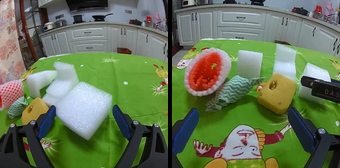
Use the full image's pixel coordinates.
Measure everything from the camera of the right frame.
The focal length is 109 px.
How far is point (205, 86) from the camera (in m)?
0.139
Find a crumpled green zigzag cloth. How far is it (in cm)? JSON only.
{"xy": [233, 90], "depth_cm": 17.0}
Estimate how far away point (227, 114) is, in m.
0.166
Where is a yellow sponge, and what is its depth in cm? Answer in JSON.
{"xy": [276, 93], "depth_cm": 16.5}
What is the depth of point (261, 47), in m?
0.392
